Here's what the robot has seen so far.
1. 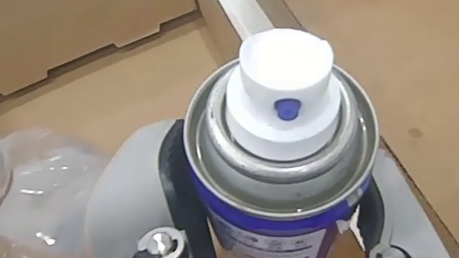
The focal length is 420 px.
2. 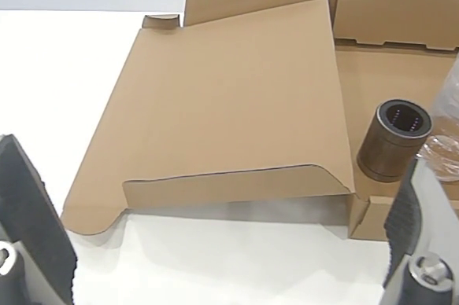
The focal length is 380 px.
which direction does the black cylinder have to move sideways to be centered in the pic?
Left

